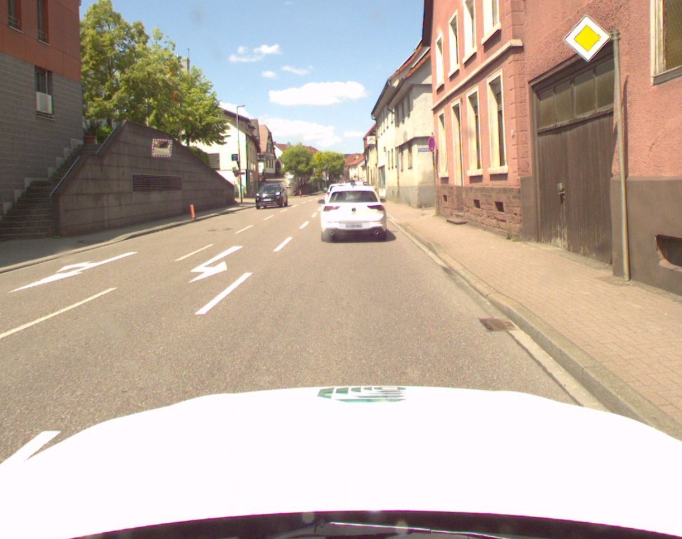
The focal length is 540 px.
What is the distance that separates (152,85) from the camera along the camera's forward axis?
1108 inches

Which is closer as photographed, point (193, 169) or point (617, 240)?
point (617, 240)

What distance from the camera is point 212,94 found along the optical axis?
4169 centimetres

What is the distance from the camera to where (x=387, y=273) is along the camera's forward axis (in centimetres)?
916

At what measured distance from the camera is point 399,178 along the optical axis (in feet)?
104

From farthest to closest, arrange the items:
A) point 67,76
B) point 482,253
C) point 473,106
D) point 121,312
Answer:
1. point 67,76
2. point 473,106
3. point 482,253
4. point 121,312

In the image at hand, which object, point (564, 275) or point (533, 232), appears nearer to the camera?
point (564, 275)

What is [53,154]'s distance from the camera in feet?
66.7

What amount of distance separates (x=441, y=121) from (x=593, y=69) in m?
11.2

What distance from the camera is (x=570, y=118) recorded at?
8.89 m

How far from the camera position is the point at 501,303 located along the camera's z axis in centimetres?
638

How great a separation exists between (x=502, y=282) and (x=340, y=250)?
17.6 ft

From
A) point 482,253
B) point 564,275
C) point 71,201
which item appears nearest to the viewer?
point 564,275

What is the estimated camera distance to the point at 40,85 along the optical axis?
782 inches

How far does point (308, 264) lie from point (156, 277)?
2691mm

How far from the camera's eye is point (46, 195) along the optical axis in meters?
18.3

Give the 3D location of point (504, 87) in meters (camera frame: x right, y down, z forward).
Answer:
(3.62, -3.96, 11.41)

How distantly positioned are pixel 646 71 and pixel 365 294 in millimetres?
4436

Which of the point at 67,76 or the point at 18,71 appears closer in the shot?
the point at 18,71

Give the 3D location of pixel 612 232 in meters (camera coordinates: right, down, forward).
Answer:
(3.56, -0.49, 7.00)

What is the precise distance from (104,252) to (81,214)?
5.19 meters

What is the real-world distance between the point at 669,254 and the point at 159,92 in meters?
26.6

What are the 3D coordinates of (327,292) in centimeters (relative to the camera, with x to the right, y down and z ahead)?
(-18, 29, 786)
